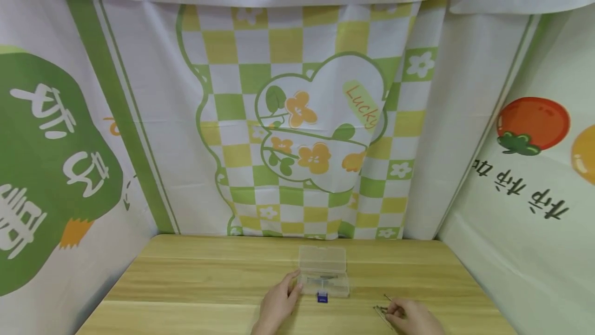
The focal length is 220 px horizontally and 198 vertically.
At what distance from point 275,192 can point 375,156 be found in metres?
0.307

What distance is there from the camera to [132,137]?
1.985ft

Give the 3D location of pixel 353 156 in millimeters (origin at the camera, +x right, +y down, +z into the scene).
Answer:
(151, -29, 567)

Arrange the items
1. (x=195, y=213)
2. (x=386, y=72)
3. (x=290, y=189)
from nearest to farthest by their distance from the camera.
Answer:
(x=386, y=72), (x=290, y=189), (x=195, y=213)

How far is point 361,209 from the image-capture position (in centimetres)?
71.8

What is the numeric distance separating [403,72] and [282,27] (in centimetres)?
27.9

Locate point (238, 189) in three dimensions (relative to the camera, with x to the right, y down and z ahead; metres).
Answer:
(-0.166, 0.074, 0.666)

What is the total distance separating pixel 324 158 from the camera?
56.6 cm

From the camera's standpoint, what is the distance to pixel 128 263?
66.4cm

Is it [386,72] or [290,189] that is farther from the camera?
[290,189]

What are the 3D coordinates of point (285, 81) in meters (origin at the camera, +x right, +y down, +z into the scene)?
(-0.020, -0.215, 0.508)

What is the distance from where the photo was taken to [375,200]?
0.682 metres

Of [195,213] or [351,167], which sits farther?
[195,213]

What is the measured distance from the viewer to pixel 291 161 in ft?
1.964

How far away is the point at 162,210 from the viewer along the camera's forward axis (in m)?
0.740

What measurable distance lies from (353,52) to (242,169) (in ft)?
1.352

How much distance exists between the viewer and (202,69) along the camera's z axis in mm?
517

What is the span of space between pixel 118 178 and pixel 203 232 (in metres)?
0.322

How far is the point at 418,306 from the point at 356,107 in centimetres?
50.2

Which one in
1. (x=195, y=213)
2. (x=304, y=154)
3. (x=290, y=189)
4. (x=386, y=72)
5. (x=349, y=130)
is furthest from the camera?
(x=195, y=213)

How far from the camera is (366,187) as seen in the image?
66.9 centimetres

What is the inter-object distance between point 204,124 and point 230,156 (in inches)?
4.38

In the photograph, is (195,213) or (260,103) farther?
(195,213)
